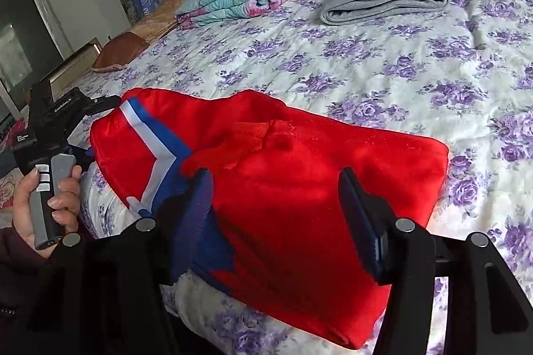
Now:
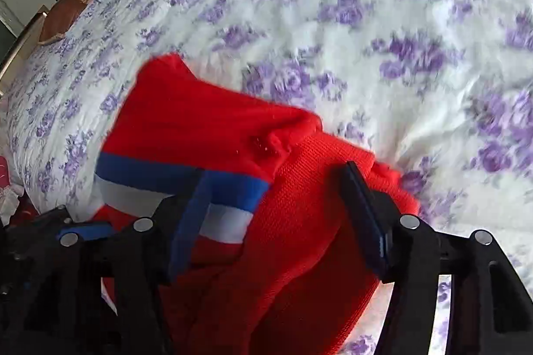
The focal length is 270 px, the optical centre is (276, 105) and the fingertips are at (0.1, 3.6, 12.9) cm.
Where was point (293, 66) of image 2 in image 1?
[369, 102]
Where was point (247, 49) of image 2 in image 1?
[330, 92]
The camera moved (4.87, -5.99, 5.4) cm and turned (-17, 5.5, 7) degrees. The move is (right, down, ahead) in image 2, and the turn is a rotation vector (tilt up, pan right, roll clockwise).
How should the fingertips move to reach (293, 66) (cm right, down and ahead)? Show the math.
Same point in image 1: (369, 102)
Lens distortion: small
Corrected for the turn = (369, 102) rotated by (17, -5.5, -7) degrees = (339, 10)
Shift in y = 10 - 66 = -56 px
Pixels from centre = 10 - 105 = -95 px
Depth = (focal length * move down - pixels from centre * move ahead) / shift = (270 * (-5.99) - (-95) * 5.4) / (-56) = (-1617.3 - (-513)) / (-56) = -1104.3 / (-56) = 19.7 cm
Right of the camera = (x - centre x) * depth / focal length = (293 - 276) * 19.7 / 270 = 1.2 cm
Down from the camera = (y - centre y) * depth / focal length = (66 - 105) * 19.7 / 270 = -2.8 cm
Offset = (right, down, depth) - fingertips = (1.2, -2.8, 19.7) - (0.1, 3.6, 12.9) = (1.1, -6.4, 6.8) cm
Between the fingers? no
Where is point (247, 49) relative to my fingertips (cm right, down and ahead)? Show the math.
Same point in image 1: (330, 92)
Lens distortion: small
Corrected for the turn = (330, 92) rotated by (17, -5.5, -7) degrees = (299, 4)
Shift in x = 299 - 247 = 52 px
Pixels from centre = 299 - 276 = 23 px
Depth = (focal length * move right - pixels from centre * move ahead) / shift = (270 * 4.87 - 23 * 5.4) / 52 = (1314.9 - 124.2) / 52 = 1190.7 / 52 = 22.9 cm
Right of the camera ~ -2.5 cm
Down from the camera ~ -4.9 cm
Offset = (right, down, depth) - fingertips = (-2.5, -4.9, 22.9) - (0.1, 3.6, 12.9) = (-2.6, -8.5, 10.0) cm
Between the fingers? no
